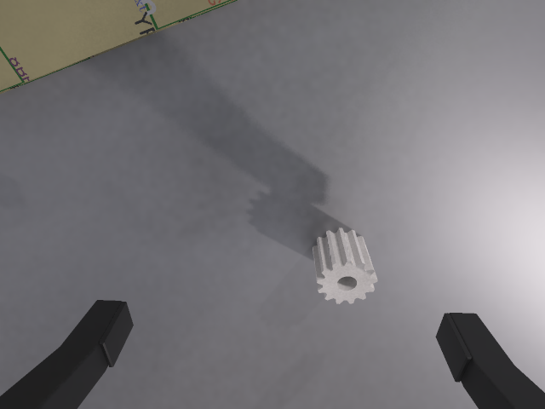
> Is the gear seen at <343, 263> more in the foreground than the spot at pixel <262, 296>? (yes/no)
Yes
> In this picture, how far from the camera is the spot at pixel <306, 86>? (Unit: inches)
4.1
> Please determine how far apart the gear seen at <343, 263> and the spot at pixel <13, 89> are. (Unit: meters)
0.120
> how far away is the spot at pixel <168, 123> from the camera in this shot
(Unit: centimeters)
11.0
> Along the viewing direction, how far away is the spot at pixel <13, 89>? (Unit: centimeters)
10.5
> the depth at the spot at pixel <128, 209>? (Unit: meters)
0.128
